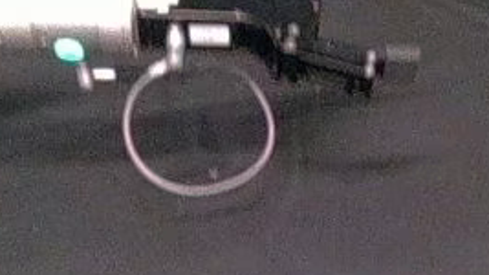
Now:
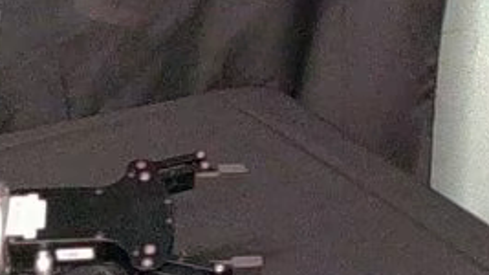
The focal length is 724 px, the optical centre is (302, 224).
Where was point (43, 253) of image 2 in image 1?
[175, 29]
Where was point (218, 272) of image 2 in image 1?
[370, 61]
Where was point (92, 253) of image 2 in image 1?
[228, 36]
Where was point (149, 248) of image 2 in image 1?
[292, 28]
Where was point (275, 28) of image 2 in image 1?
out of view
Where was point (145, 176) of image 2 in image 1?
out of view
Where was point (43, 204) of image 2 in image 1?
out of view
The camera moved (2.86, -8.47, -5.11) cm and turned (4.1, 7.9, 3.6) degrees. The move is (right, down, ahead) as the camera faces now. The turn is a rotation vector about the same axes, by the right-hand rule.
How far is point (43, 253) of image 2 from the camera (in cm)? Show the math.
Match in image 1: (175, 29)
Lens distortion: small
Without the rotation = (175, 29) rotated by (-4.1, -7.9, -3.6) degrees = (61, 89)
Disparity in y = 89 − 253 = -164 px
Pixels from centre = 89 − 224 = -135 px
Depth = (focal length × move down − pixels from centre × move ahead) ÷ disparity = (724 × (-8.47) − (-135) × (-5.11)) ÷ (-164) = (-6132.28 − 689.85) ÷ (-164) = -6822.13 ÷ (-164) = 41.6 cm
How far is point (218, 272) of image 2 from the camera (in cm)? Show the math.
Match in image 1: (370, 61)
Lens distortion: small
Without the rotation = (370, 61) rotated by (-4.1, -7.9, -3.6) degrees = (261, 114)
Disparity in y = 114 − 272 = -158 px
Pixels from centre = 114 − 224 = -110 px
Depth = (focal length × move down − pixels from centre × move ahead) ÷ disparity = (724 × (-8.47) − (-110) × (-5.11)) ÷ (-158) = (-6132.28 − 562.1) ÷ (-158) = -6694.38 ÷ (-158) = 42.4 cm
